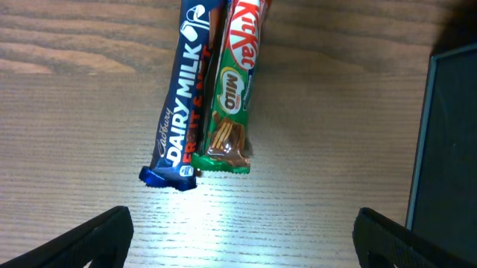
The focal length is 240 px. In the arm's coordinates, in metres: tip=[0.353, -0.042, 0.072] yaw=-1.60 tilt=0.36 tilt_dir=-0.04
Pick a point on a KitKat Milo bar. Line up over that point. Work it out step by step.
KitKat Milo bar: at (220, 156)
Where the gripper would land: (238, 177)
Offset right in the image ≈ -0.011 m
Offset up in the image ≈ 0.014 m
Image right, in the arm's axes = (cos(yaw), sin(yaw)) = (cos(-1.60), sin(-1.60)) = (-0.029, -1.000)
Image up, in the arm's axes = (-sin(yaw), cos(yaw)) = (1.000, -0.029)
Move = offset right · image right + offset up · image up = -0.011 · (-0.029, -1.000) + 0.014 · (1.000, -0.029) = (0.014, 0.011) m
Goal = tip + move = (0.353, -0.042) + (0.014, 0.011) = (0.367, -0.031) m
Length of the move = √(0.014² + 0.011²) = 0.018 m
Lined up already (within 0.02 m)? 0.018 < 0.02, so yes
